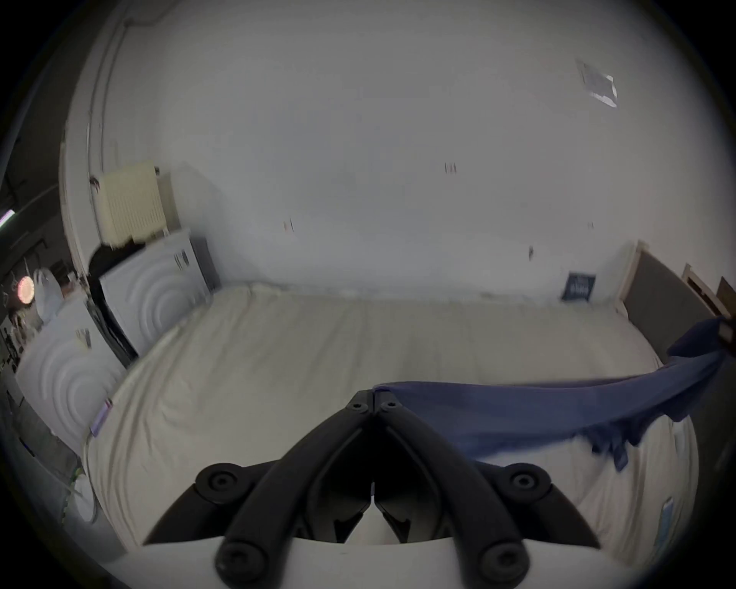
Question: Of the spot at (487, 384) and the spot at (239, 445), which one is farther from the camera? Format: JSON
Answer: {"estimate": "spot at (487, 384)"}

Question: Determine whether the spot at (291, 286) is located at a distance greater than 90 centimeters from the camera. Format: JSON
Answer: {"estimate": false}

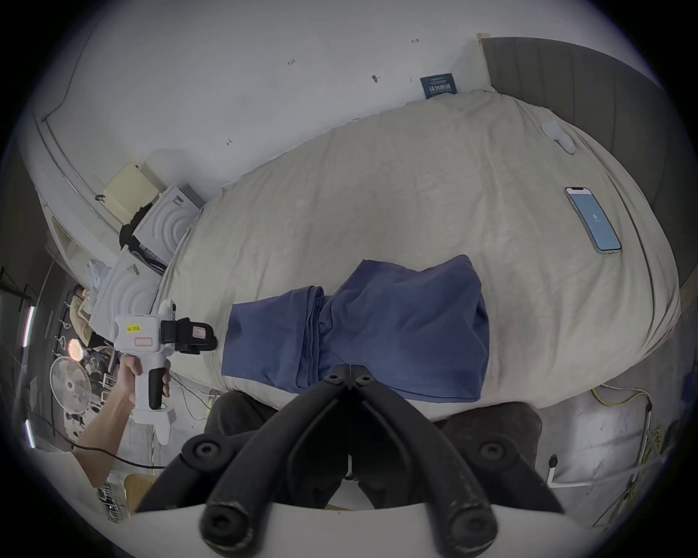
Question: Of the spot at (313, 120) and the spot at (186, 199), which one is farther from the camera? Format: JSON
Answer: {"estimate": "spot at (186, 199)"}

Question: Determine whether the spot at (229, 305) is located at a distance greater than 20 centimeters from the camera. Format: JSON
Answer: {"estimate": true}

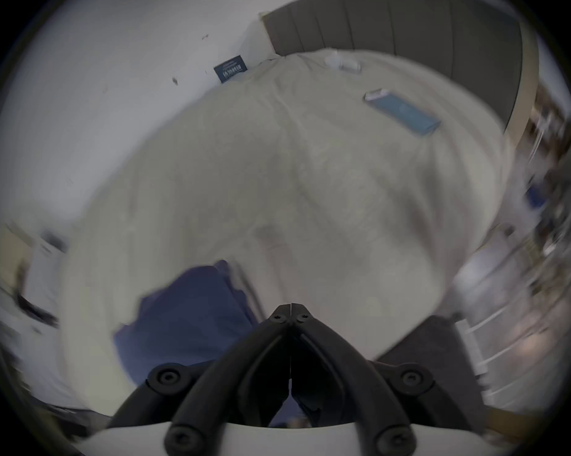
Question: Of the spot at (384, 163) and the spot at (244, 110), which one is farther from the camera? Format: JSON
Answer: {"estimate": "spot at (244, 110)"}

Question: Determine whether the spot at (392, 196) is located at a distance greater than 30 centimeters from the camera. Format: JSON
Answer: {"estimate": false}

